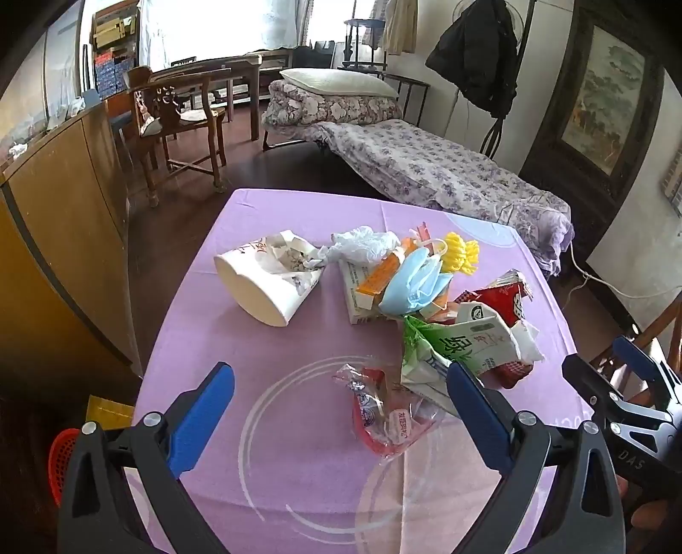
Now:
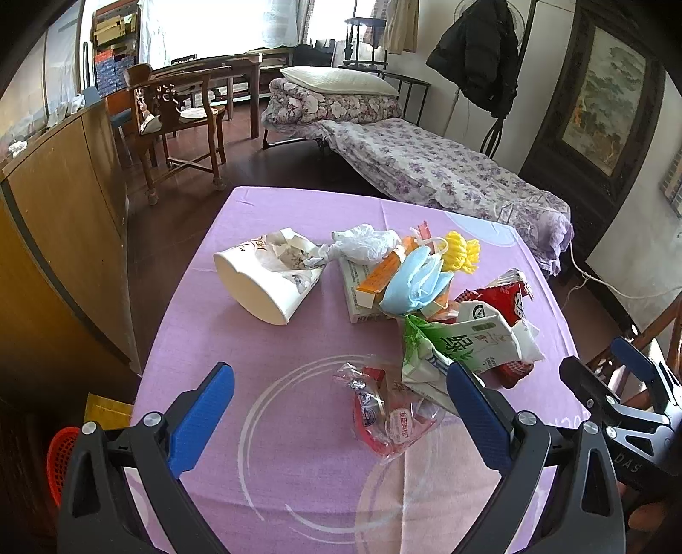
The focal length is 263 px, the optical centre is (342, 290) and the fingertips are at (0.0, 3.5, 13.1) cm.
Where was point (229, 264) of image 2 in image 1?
[230, 266]
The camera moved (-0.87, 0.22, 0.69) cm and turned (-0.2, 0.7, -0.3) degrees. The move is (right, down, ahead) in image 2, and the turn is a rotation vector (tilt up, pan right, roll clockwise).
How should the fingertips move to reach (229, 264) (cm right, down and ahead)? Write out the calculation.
Match in image 1: (230, 266)
Lens distortion: small
Without the rotation = (230, 266) rotated by (0.2, -0.7, 0.3) degrees = (226, 264)
Shift in x = 226 − 229 = -3 px, too small to triangulate
Estimated depth ≈ 19.9 cm
Right of the camera ≈ -9.1 cm
Down from the camera ≈ -2.1 cm
From the fingertips = (right, down, depth) − fingertips = (-9.1, -2.1, 19.9) − (0.0, 3.5, 13.1) = (-9.1, -5.6, 6.8) cm
Between the fingers? no
